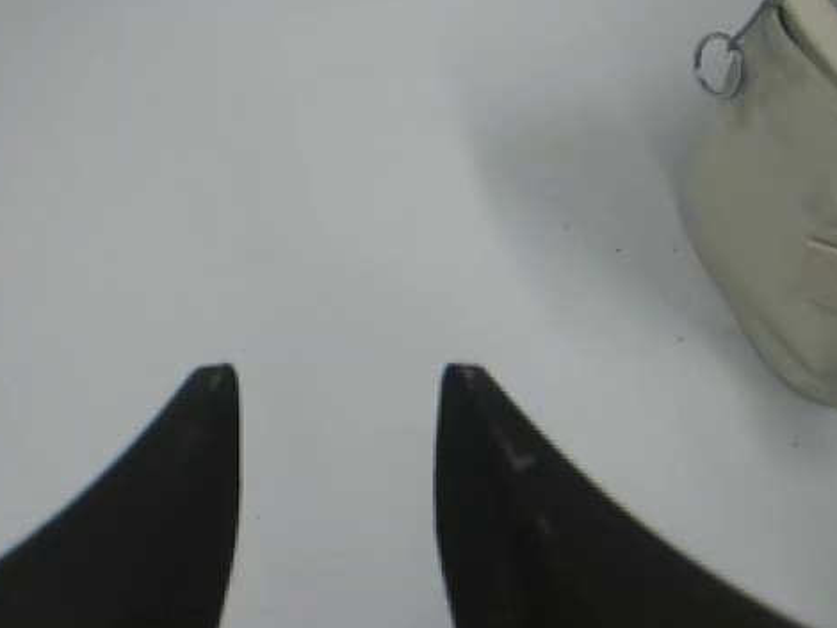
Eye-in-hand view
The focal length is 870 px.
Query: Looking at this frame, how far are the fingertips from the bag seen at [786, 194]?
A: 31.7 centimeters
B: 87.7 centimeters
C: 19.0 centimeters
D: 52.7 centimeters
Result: A
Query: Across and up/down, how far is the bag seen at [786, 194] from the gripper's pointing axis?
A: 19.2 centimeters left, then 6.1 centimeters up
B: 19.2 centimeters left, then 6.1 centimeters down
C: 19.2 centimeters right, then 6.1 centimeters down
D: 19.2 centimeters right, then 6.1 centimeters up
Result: C
